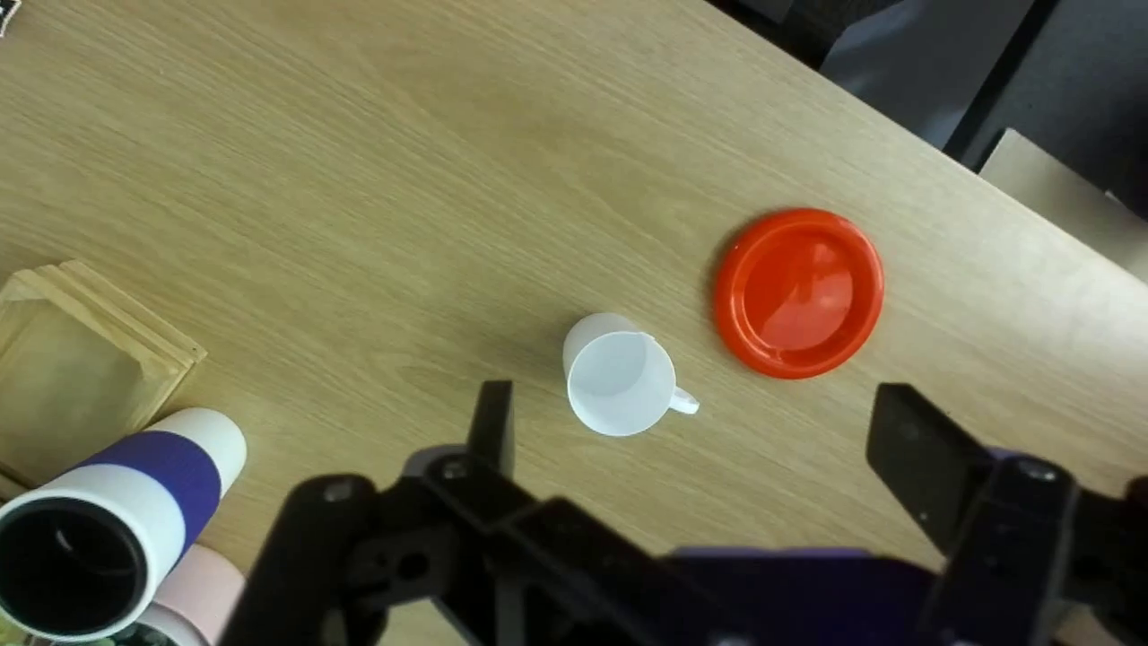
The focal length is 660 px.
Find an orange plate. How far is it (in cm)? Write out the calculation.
Pixel: (799, 290)
Edge pixels: (736, 355), (860, 232)
Span in pixels = √((860 - 736)² + (355 - 232)²) = 175 px
Physical span ≈ 13.4 cm
Depth = focal length · physical span / span in pixels = 660 · 13.4 / 175 = 50.5 cm
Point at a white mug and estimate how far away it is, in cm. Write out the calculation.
Pixel: (623, 391)
Edge pixels: (572, 408), (664, 349)
Span in pixels = √((664 - 572)² + (408 - 349)²) = 109 px
Physical span ≈ 7.2 cm
Depth = focal length · physical span / span in pixels = 660 · 7.2 / 109 = 43.6 cm
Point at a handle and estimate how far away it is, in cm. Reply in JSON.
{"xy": [683, 402], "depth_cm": 45.4}
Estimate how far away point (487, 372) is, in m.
0.513
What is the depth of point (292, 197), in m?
0.471
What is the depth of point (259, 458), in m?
0.508
